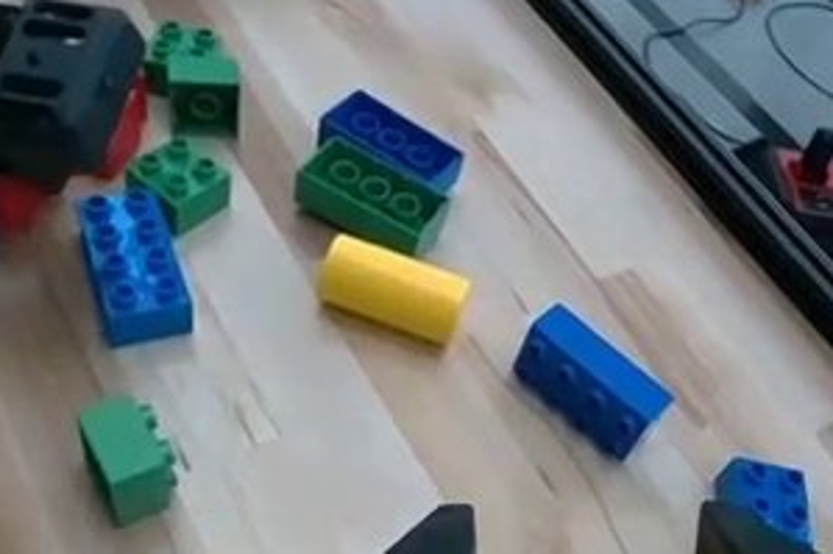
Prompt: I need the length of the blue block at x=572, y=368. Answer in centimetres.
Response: 6.3 centimetres

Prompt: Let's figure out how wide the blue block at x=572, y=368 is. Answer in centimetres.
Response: 3.6 centimetres

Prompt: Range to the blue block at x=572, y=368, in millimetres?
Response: 373 millimetres

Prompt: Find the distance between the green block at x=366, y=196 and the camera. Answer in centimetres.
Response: 40.8 centimetres

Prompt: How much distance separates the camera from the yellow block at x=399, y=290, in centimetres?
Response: 37.9 centimetres

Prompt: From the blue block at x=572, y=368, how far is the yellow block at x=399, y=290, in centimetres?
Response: 7.9 centimetres

